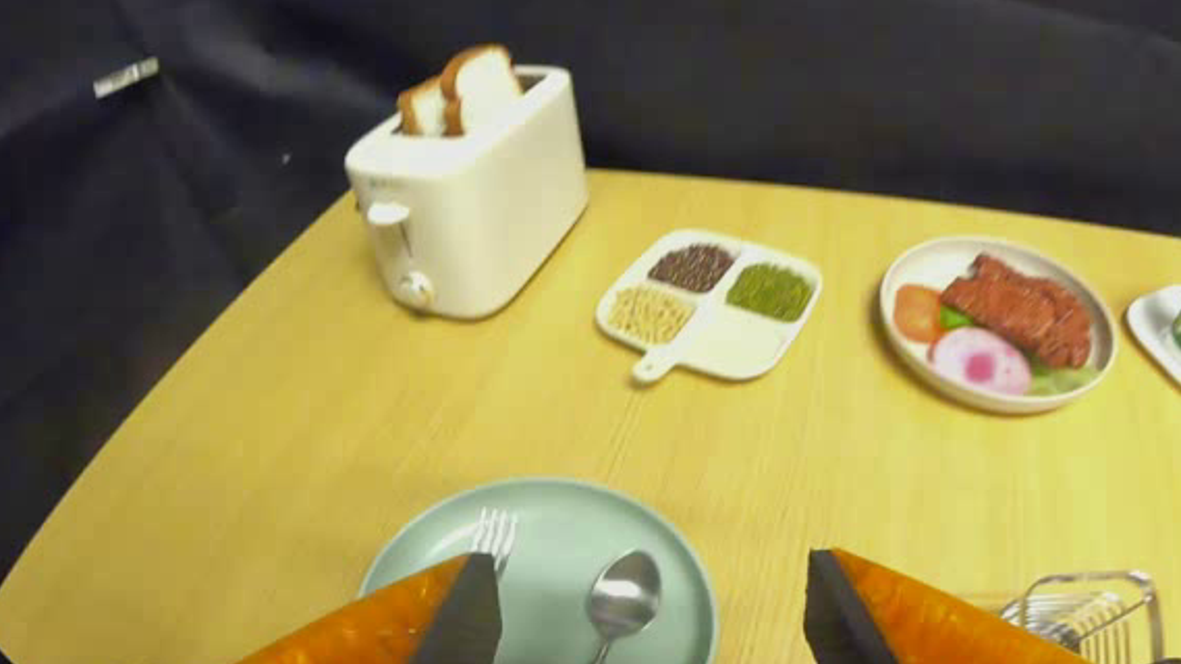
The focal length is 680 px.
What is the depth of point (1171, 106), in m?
0.582
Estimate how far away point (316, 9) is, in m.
0.690
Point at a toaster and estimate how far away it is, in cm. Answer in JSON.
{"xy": [465, 191], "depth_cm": 49.7}
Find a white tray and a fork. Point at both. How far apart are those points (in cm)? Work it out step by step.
White tray: pixel (708, 314), depth: about 54.9 cm
Fork: pixel (492, 538), depth: about 38.8 cm
Gap in the image plane: about 21.1 cm
Depth gap = 54.9 - 38.8 = 16.1 cm
Total distance = sqrt(gap in the image plane^2 + depth gap^2) = sqrt(21.1^2 + 16.1^2) = 26.5 cm
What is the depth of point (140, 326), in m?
0.807
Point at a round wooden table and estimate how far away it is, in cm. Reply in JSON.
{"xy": [766, 503], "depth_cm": 41.1}
